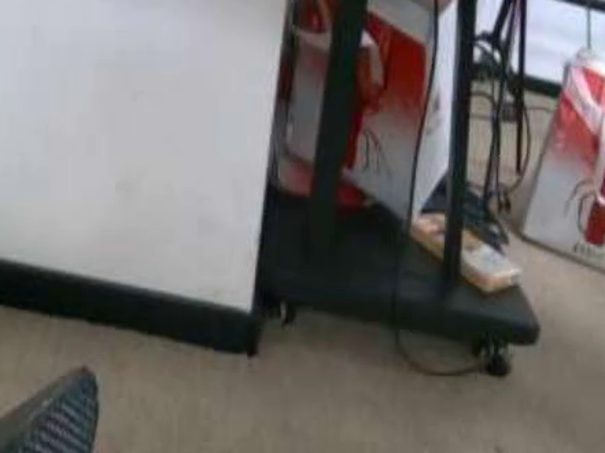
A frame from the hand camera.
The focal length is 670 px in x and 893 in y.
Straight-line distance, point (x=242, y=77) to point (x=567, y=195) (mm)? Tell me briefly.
approx 865 mm

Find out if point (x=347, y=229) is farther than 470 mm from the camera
yes

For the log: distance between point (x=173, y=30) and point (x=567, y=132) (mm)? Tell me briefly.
Just about 909 mm.

